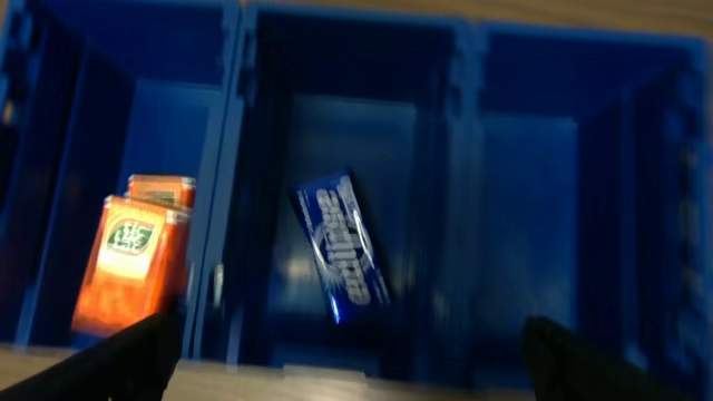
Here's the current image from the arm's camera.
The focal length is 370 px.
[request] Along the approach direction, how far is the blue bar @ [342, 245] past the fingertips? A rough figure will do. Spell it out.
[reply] nine centimetres
